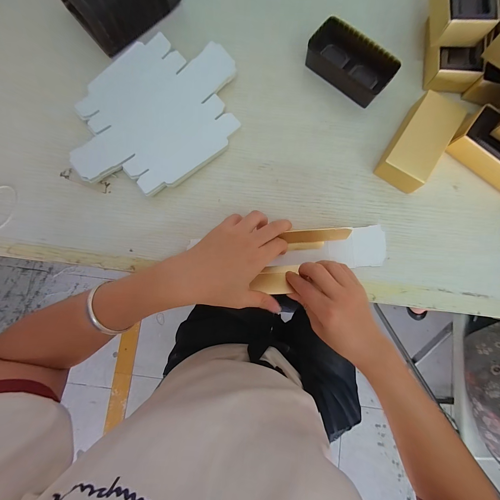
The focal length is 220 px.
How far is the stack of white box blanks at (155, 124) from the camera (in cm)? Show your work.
Opposite edges: (78, 115), (233, 115)
Real size ≈ 20.9 cm
Size in the image = 233 − 78 = 155 px
Distance from the camera = focal length × real size ÷ size in the image = 220 × 20.9 ÷ 155 = 29.7 cm
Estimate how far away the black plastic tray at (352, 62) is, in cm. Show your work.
Opposite edges: (312, 34), (384, 87)
Real size ≈ 12.1 cm
Size in the image = √((384 − 312)² + (87 − 34)²) = 89 px
Distance from the camera = focal length × real size ÷ size in the image = 220 × 12.1 ÷ 89 = 29.9 cm
